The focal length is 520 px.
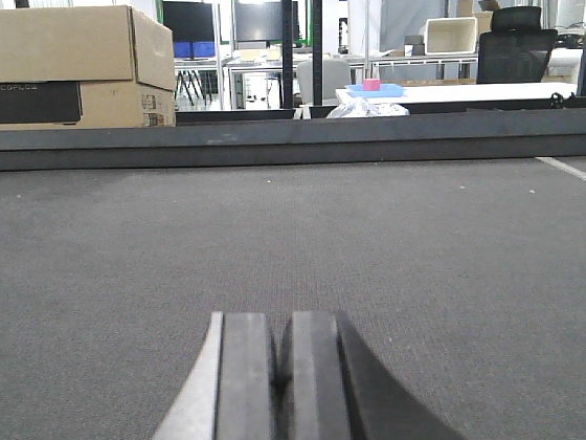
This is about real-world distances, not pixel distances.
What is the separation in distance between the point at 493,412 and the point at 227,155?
0.73m

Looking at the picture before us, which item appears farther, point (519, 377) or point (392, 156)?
point (392, 156)

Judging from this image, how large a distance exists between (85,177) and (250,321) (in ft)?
2.99

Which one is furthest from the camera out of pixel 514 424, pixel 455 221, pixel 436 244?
pixel 455 221

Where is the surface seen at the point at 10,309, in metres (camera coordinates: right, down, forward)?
(-0.268, 0.085, 0.489)

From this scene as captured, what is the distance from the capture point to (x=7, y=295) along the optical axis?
518 mm

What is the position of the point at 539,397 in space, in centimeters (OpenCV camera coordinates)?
(16.1, 11.6, 35.0)

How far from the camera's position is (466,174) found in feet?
2.80

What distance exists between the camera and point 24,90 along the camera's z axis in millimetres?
967

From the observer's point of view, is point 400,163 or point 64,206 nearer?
point 64,206

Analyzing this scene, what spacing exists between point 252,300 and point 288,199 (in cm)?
29.8

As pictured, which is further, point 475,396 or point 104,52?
point 104,52

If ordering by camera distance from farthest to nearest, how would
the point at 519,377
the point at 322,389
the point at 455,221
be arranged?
the point at 455,221 → the point at 519,377 → the point at 322,389

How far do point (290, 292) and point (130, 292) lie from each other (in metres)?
0.16

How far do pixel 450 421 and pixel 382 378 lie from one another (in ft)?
0.89

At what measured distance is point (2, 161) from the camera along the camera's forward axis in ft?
3.23

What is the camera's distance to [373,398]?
0.08 metres

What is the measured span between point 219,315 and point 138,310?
0.40 m

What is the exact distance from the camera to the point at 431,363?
38.8 centimetres

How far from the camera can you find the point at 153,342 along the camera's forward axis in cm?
42.7

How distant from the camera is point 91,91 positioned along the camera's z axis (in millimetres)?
972

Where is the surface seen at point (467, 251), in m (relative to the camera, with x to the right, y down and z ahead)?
(0.190, 0.035, 0.575)

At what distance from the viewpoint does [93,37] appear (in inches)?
36.89
